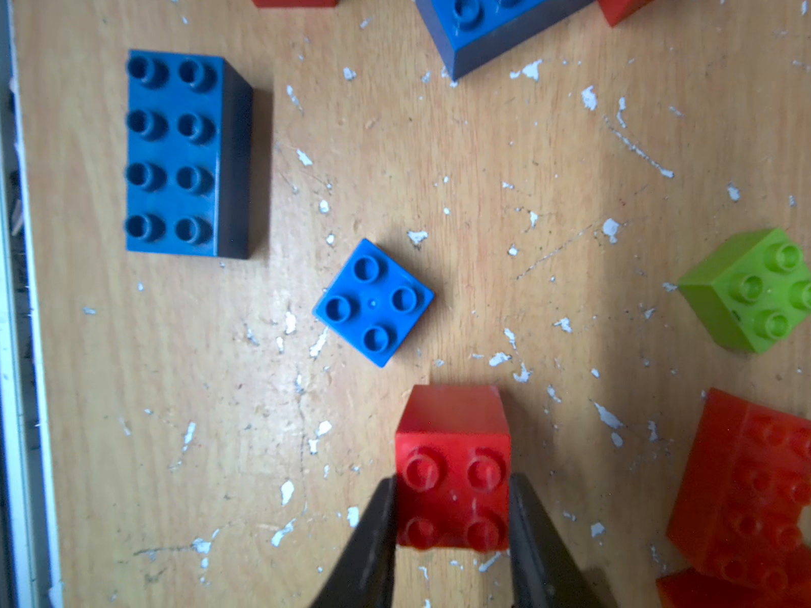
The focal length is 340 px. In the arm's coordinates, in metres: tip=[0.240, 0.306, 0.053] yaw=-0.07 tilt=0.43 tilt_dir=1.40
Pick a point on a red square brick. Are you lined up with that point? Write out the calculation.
Red square brick: pixel (453, 463)
Spot straight below the gripper: (444, 495)
Offset right in the picture ≈ 0.002 m
Offset up in the picture ≈ 0.011 m
Picture right, in the arm's axes = (cos(yaw), sin(yaw)) = (cos(-0.07), sin(-0.07)) = (0.998, -0.070)
Picture up, in the arm's axes = (-sin(yaw), cos(yaw)) = (0.070, 0.998)
Move = offset right * picture right + offset up * picture up = 0.002 * (0.998, -0.070) + 0.011 * (0.070, 0.998) = (0.003, 0.011) m
Target = tip + move = (0.240, 0.306) + (0.003, 0.011) = (0.243, 0.317) m
Length of the move = sqrt(0.003^2 + 0.011^2) = 0.011 m
Lined up (within 0.02 m)? 0.011 < 0.02, so yes
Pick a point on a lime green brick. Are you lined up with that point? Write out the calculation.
Lime green brick: pixel (754, 289)
Spot straight below the gripper: (444, 495)
Offset right in the picture ≈ 0.110 m
Offset up in the picture ≈ 0.054 m
Picture right, in the arm's axes = (cos(yaw), sin(yaw)) = (cos(-0.07), sin(-0.07)) = (0.998, -0.070)
Picture up, in the arm's axes = (-sin(yaw), cos(yaw)) = (0.070, 0.998)
Move = offset right * picture right + offset up * picture up = 0.110 * (0.998, -0.070) + 0.054 * (0.070, 0.998) = (0.114, 0.046) m
Target = tip + move = (0.240, 0.306) + (0.114, 0.046) = (0.354, 0.352) m
Length of the move = sqrt(0.114^2 + 0.046^2) = 0.123 m
Lined up (within 0.02 m)? 0.123 >= 0.02, so no
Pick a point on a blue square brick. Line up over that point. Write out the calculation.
Blue square brick: pixel (373, 302)
Spot straight below the gripper: (444, 495)
Offset right in the picture ≈ -0.023 m
Offset up in the picture ≈ 0.048 m
Picture right, in the arm's axes = (cos(yaw), sin(yaw)) = (cos(-0.07), sin(-0.07)) = (0.998, -0.070)
Picture up, in the arm's axes = (-sin(yaw), cos(yaw)) = (0.070, 0.998)
Move = offset right * picture right + offset up * picture up = -0.023 * (0.998, -0.070) + 0.048 * (0.070, 0.998) = (-0.020, 0.050) m
Target = tip + move = (0.240, 0.306) + (-0.020, 0.050) = (0.220, 0.356) m
Length of the move = sqrt((-0.020)^2 + 0.050^2) = 0.054 m
Lined up already (within 0.02 m)? 0.054 >= 0.02, so no
